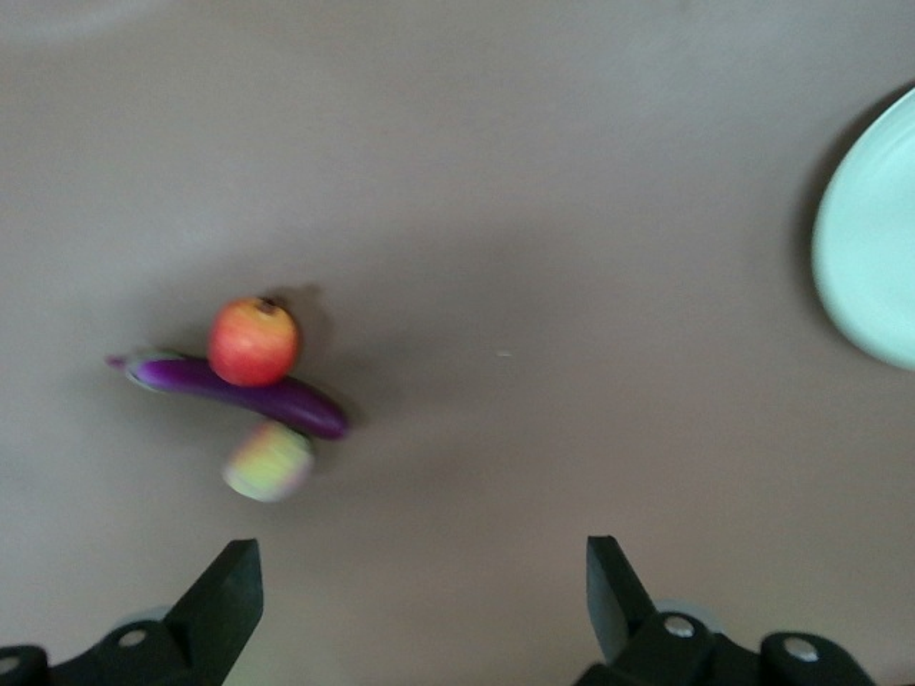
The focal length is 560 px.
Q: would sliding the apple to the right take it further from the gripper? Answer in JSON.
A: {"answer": false}
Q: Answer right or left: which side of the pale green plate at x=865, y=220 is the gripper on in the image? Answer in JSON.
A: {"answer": "left"}
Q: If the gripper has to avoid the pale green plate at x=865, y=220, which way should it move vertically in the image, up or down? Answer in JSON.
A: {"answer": "down"}
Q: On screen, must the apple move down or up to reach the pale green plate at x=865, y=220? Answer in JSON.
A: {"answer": "up"}
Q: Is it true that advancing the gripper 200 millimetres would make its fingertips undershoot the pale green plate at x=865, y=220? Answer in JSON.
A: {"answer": true}
